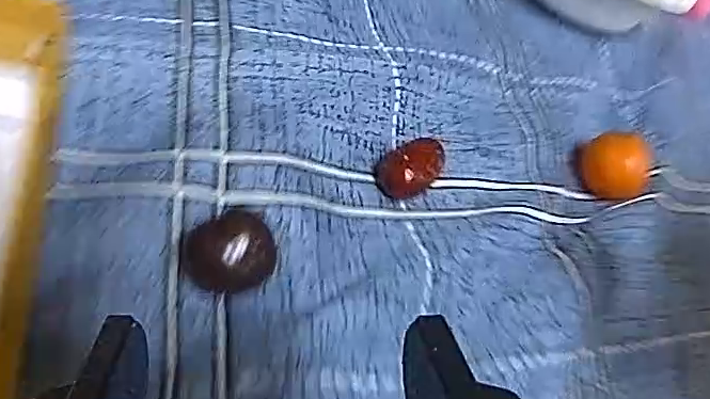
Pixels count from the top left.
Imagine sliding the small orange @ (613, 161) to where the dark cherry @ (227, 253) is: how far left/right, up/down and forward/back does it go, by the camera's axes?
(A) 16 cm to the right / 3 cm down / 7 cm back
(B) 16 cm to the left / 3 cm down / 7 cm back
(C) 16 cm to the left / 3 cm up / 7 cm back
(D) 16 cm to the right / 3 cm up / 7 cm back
B
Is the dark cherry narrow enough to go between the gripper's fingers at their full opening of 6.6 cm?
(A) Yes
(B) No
A
